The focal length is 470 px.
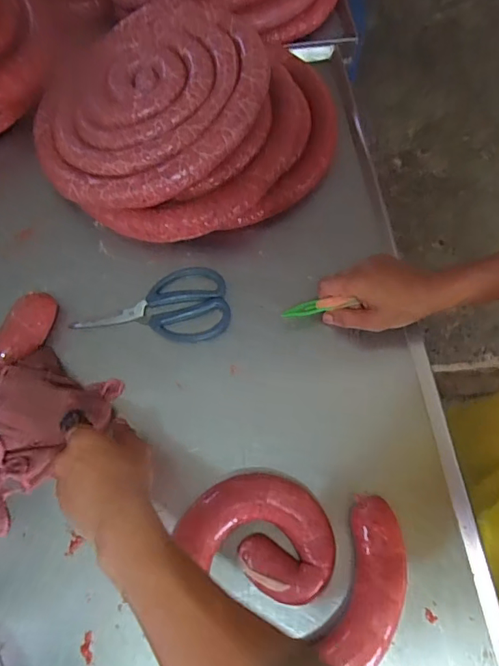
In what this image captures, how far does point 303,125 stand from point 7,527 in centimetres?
58.6

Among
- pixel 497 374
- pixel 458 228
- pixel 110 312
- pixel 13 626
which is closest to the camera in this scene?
pixel 13 626

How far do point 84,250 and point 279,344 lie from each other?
27.8 cm

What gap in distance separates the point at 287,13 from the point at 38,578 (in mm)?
791

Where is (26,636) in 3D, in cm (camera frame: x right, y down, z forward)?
(-21.5, 29.2, 45.4)

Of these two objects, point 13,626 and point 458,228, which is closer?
point 13,626

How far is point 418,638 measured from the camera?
1.503 feet

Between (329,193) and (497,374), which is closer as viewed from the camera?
(329,193)

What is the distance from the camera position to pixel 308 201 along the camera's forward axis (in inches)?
24.31

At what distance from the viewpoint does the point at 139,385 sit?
540 mm

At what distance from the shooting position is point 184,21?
0.596m

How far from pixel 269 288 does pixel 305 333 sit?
0.074 meters

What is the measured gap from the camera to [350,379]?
0.541 meters

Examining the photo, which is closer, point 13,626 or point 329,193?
point 13,626

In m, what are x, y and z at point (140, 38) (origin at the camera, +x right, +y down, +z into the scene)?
(-0.144, -0.387, 0.607)

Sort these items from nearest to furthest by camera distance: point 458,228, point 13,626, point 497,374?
point 13,626
point 497,374
point 458,228

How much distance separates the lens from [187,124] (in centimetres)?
56.2

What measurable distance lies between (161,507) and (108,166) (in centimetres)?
39.7

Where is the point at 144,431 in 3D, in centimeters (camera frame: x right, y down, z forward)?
(-11.8, 11.1, 52.5)

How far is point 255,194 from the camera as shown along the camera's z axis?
22.34 inches

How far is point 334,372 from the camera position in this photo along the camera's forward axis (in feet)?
1.789

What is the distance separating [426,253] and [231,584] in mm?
1290

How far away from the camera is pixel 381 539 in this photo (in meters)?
0.451
